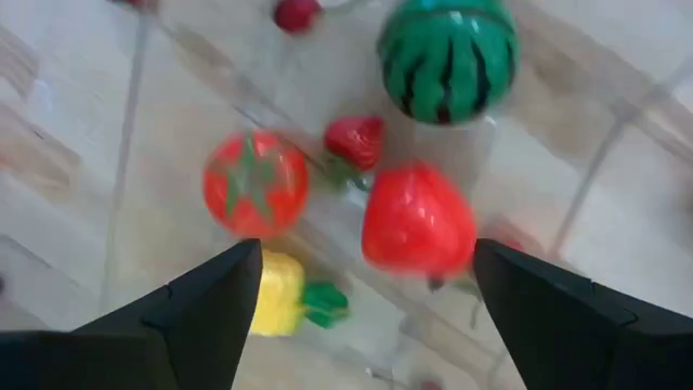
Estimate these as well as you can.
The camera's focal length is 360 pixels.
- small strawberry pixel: [354, 139]
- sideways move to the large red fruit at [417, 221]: right by 2.2 centimeters
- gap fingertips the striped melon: 8.3 centimeters
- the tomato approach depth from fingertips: 6.6 centimeters
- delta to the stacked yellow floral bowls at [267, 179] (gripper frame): no stacked yellow floral bowls in this image
